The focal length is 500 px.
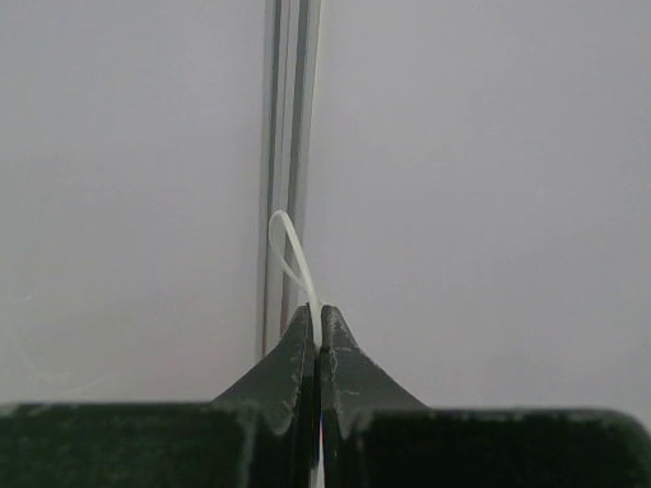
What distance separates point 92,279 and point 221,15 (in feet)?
0.73

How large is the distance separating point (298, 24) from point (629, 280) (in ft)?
0.96

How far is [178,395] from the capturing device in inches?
19.85

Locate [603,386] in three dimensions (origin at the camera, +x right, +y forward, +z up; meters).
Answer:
(0.162, 0.287, -0.083)

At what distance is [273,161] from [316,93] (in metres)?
0.07

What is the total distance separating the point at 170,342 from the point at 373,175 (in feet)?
0.82

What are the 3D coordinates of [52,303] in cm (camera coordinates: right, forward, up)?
(-20.7, 37.4, -4.6)

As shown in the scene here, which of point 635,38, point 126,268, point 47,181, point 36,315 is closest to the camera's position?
point 635,38

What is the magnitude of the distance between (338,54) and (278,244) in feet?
0.60

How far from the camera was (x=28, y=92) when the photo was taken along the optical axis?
1.007 feet

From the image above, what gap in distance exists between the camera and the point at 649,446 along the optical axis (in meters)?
0.03

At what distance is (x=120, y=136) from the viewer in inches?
14.03

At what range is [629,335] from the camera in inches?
10.60

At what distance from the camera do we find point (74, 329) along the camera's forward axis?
15.53 inches

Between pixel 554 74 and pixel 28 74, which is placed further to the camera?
pixel 28 74

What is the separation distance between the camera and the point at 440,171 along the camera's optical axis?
335 mm

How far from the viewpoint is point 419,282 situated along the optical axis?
373 mm

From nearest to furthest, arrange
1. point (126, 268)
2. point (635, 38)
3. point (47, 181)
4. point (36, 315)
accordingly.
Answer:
1. point (635, 38)
2. point (47, 181)
3. point (36, 315)
4. point (126, 268)

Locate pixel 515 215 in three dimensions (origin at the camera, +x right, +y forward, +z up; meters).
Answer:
(0.115, 0.302, 0.017)

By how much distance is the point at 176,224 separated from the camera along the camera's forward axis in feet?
1.37

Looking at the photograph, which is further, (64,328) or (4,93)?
(64,328)

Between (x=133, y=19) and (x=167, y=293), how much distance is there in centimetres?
22.3

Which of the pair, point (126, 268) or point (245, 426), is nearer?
point (245, 426)
